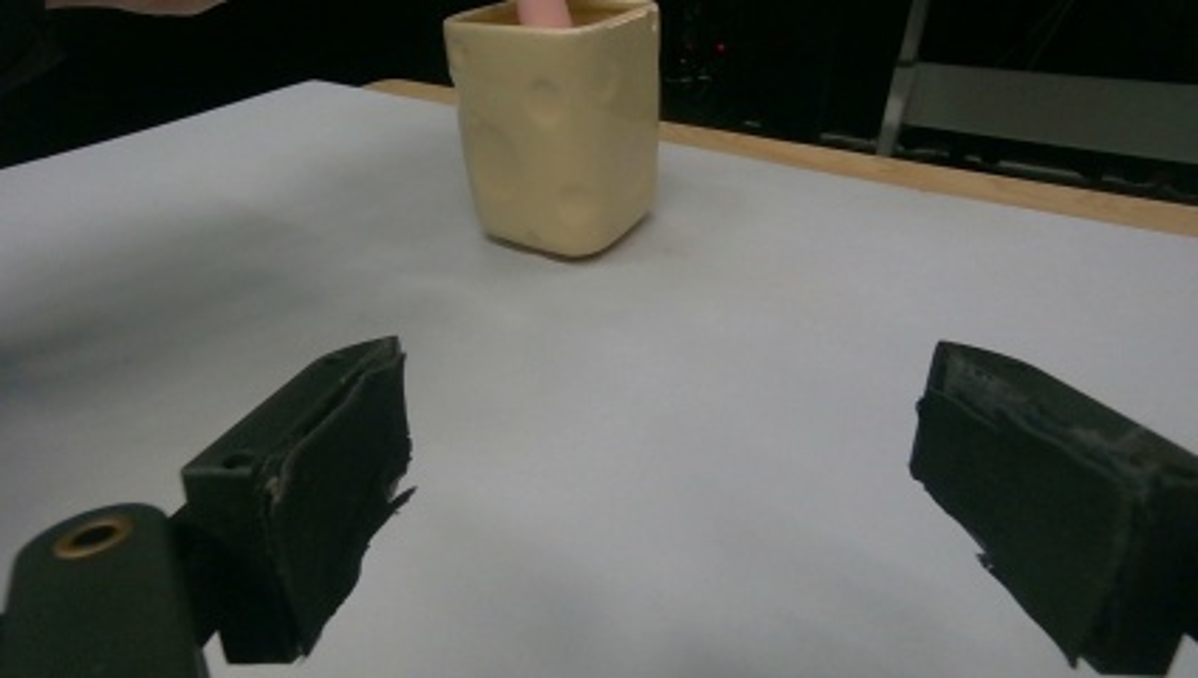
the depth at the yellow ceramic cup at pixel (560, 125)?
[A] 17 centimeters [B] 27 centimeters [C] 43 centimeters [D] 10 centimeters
[B]
